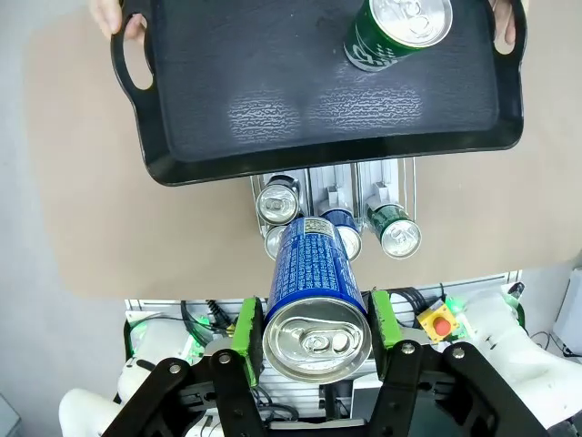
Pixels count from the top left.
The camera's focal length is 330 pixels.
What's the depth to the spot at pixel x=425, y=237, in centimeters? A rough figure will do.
About 54cm.
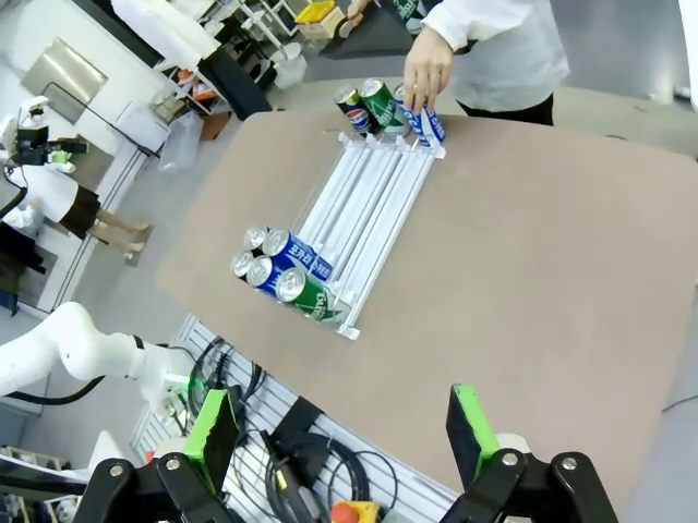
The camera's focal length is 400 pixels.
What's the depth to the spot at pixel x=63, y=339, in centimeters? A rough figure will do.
About 70cm.
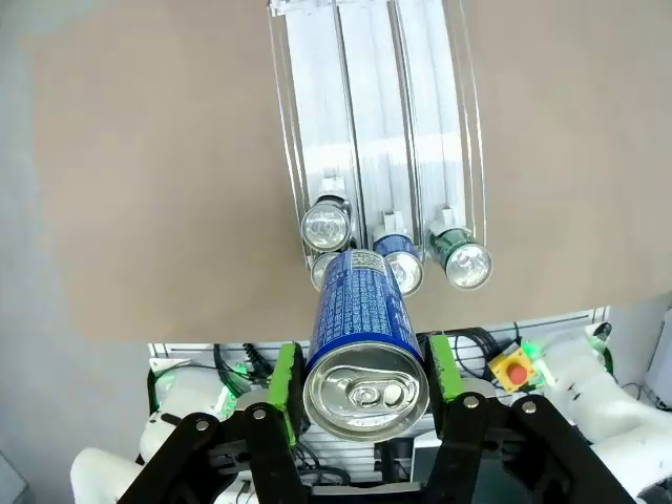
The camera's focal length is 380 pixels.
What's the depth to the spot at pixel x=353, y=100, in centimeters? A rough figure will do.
About 47cm.
